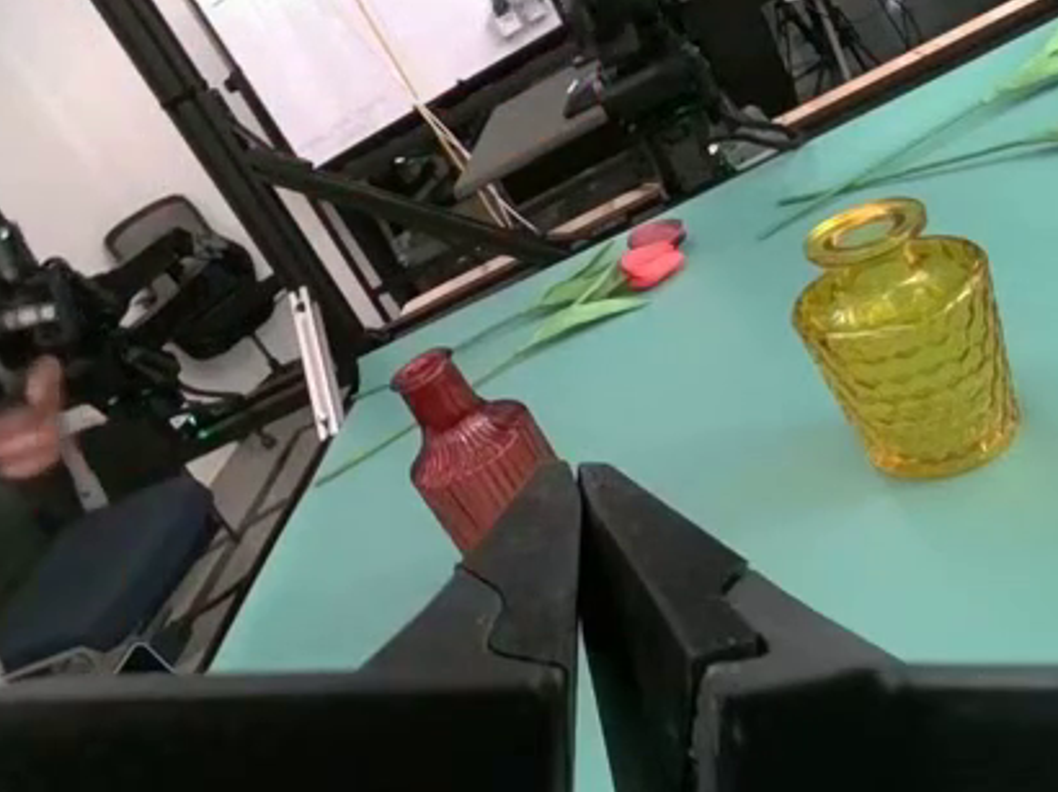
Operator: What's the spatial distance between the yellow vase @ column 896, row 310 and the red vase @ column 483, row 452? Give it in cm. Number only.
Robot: 16.2
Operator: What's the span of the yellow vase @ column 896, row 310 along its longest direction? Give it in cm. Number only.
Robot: 10.8
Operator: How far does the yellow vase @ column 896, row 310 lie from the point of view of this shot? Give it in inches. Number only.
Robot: 11.6
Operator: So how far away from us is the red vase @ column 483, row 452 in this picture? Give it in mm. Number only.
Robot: 338
